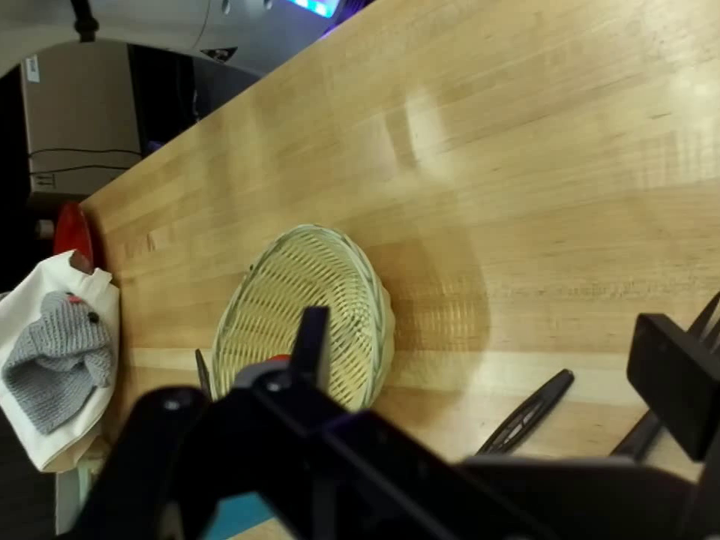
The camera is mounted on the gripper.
Q1. distance from camera to the point at (x=538, y=483)? Tell me briefly.
A1. 0.088 metres.

Q2. distance from camera to the point at (x=97, y=344)? Tell me briefly.
A2. 0.800 metres.

Q3. distance from camera to the point at (x=660, y=491)? Tell me briefly.
A3. 0.086 metres.

